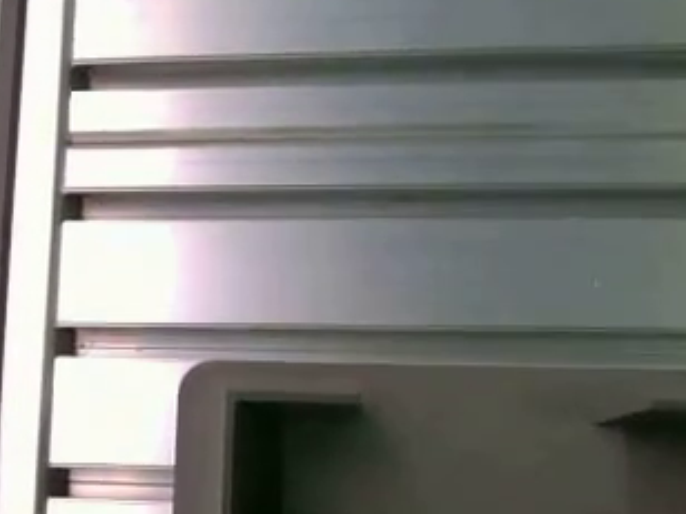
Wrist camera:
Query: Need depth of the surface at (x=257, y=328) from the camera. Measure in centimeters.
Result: 24.0
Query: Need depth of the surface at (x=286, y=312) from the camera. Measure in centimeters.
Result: 24.2
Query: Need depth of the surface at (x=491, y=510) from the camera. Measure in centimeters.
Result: 23.4
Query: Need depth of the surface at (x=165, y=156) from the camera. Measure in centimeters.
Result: 25.1
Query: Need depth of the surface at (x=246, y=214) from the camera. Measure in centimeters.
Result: 25.0
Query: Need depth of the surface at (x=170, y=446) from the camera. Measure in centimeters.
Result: 23.7
